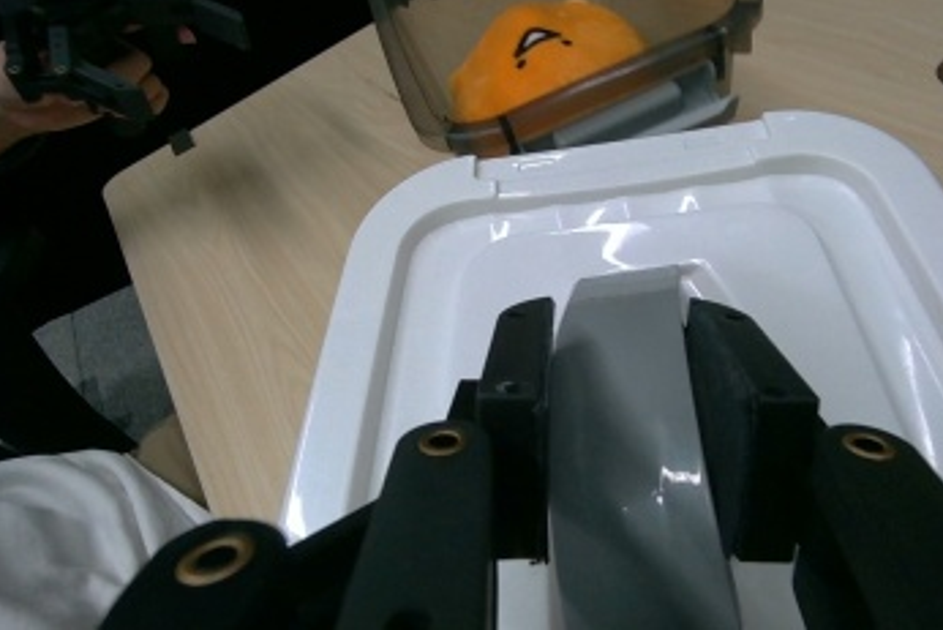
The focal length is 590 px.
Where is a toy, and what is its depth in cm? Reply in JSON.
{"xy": [551, 42], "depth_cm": 30.7}
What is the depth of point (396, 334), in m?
0.160
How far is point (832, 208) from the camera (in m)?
0.162
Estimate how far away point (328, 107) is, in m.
0.563
